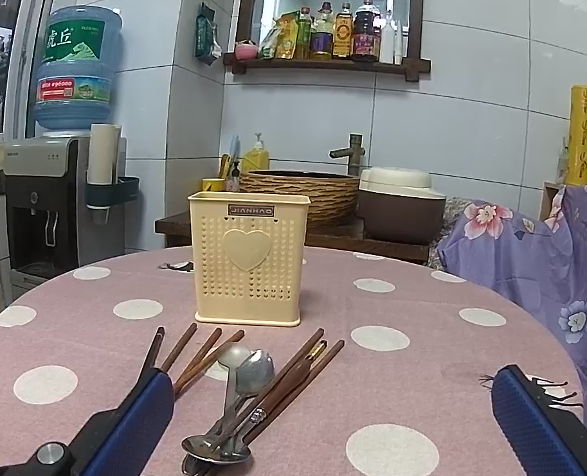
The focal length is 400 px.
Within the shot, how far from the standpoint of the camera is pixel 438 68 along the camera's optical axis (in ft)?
4.292

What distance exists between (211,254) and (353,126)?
1100mm

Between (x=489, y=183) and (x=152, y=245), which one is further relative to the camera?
(x=489, y=183)

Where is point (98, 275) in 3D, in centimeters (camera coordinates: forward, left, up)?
(62.8, 34.1, -6.2)

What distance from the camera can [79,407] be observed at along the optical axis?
28.7cm

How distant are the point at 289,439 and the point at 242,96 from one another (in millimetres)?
1428

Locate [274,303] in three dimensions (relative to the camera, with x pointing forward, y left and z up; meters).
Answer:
(0.480, 0.023, -0.080)

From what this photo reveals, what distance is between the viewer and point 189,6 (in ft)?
3.669

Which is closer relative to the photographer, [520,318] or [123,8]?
[520,318]

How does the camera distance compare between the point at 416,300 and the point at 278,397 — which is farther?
the point at 416,300

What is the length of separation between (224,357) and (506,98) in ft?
4.570

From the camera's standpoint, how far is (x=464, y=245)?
94.1 centimetres

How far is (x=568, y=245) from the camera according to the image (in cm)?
94.8

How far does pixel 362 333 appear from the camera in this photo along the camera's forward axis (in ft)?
1.555

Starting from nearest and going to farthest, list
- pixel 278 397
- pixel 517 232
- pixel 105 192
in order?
1. pixel 278 397
2. pixel 517 232
3. pixel 105 192

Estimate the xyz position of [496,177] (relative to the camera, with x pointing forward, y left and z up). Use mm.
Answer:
(1337, -757, 236)

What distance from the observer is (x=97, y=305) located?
50.4 centimetres

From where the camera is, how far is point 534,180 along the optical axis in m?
1.300

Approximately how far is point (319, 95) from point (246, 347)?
1.215 meters

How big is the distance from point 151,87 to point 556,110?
1460 millimetres

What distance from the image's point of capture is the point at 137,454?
0.270 feet

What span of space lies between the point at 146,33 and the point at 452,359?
1.268m

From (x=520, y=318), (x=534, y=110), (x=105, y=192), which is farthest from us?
(x=534, y=110)
